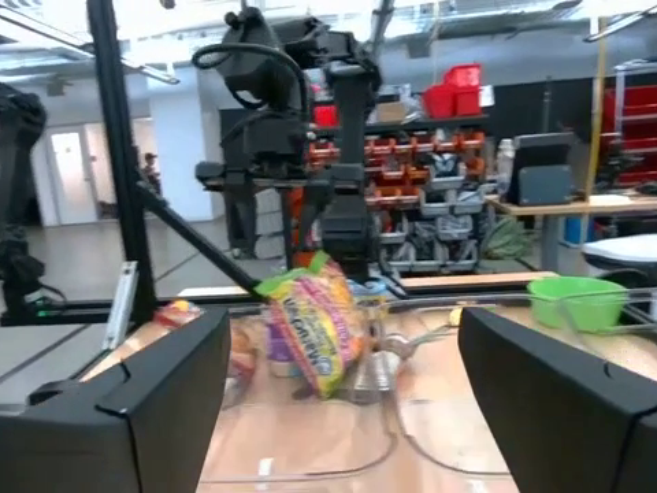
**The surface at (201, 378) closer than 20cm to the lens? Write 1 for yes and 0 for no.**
1

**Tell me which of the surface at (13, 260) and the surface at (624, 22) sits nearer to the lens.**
the surface at (13, 260)

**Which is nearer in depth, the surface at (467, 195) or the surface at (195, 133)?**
the surface at (467, 195)

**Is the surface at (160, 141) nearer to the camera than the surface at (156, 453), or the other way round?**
the surface at (156, 453)

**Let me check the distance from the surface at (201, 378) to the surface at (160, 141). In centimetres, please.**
557cm

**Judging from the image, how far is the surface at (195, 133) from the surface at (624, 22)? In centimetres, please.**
471cm

